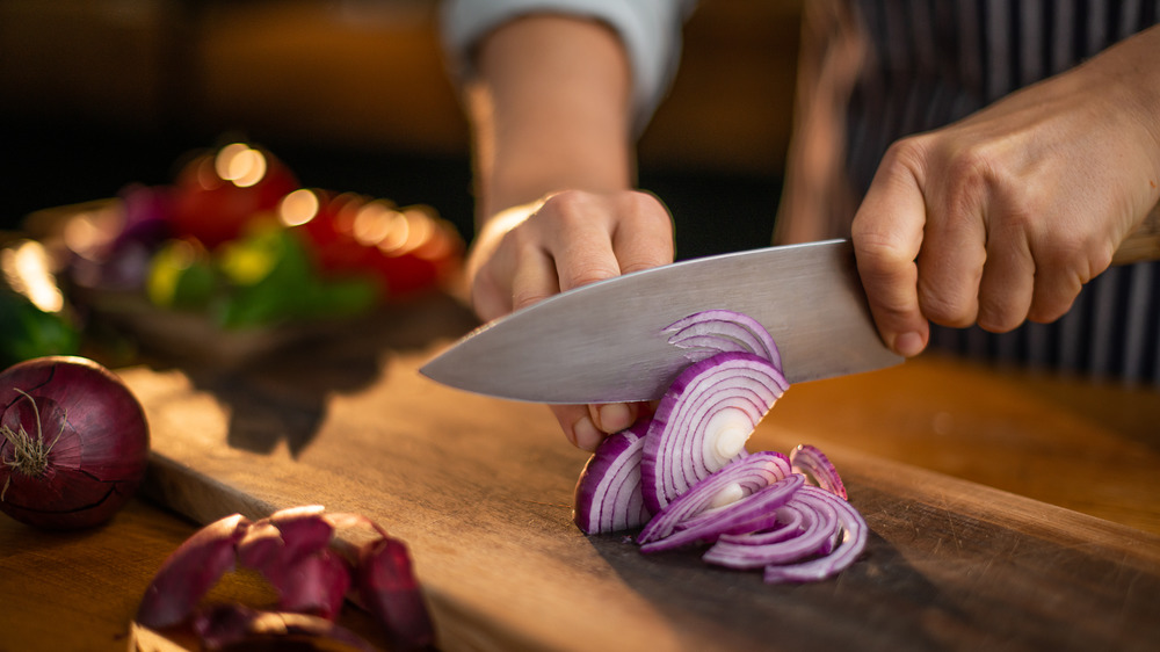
Please tell me the depth of the chef's knife at x=647, y=303 as seen from the camera. Give it in cm. Tell me briefly.
Answer: From where the picture was taken, the chef's knife at x=647, y=303 is about 48 cm away.
What's the range from the camera to point x=676, y=408? Give it in cm. Tell me briefly.
Answer: The depth of point x=676, y=408 is 47 cm.
Who's closer to the camera, point x=485, y=8 or point x=738, y=446? Tell me briefly.
Answer: The nearer to the camera, of point x=485, y=8 and point x=738, y=446, is point x=738, y=446.
Range to the sliced onion at x=705, y=422? Give it in cm. Tell me briefly.
Answer: The distance between the lens and the sliced onion at x=705, y=422 is 47 cm.
How far does the camera sit from point x=509, y=332? Give it in cm. Tell me briefly.
Answer: The z-distance from the camera to point x=509, y=332 is 47 cm.
